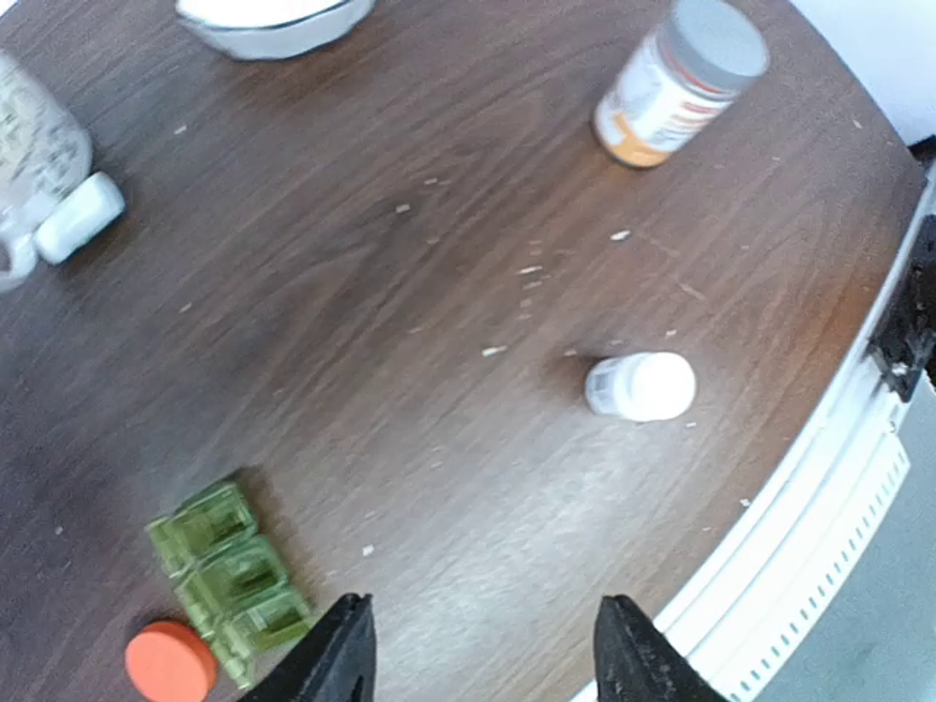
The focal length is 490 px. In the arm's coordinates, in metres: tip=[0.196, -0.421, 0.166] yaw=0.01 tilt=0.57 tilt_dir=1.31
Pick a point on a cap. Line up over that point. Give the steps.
Cap: at (95, 204)
Spot straight below the gripper: (435, 504)
Offset right in the image: about -0.194 m
Offset up in the image: about 0.154 m
Image right, in the arm's axes = (cos(yaw), sin(yaw)) = (cos(0.01), sin(0.01)) = (1.000, 0.010)
Image up, in the arm's axes = (-sin(yaw), cos(yaw)) = (-0.010, 1.000)
Move = offset right * image right + offset up * image up = -0.194 * (1.000, 0.010) + 0.154 * (-0.010, 1.000) = (-0.196, 0.152) m
Target = tip + move = (0.196, -0.421) + (-0.196, 0.152) = (0.000, -0.269) m
Length of the move = sqrt((-0.196)^2 + 0.152^2) = 0.248 m
Lined up already (within 0.02 m)? 0.248 >= 0.02, so no
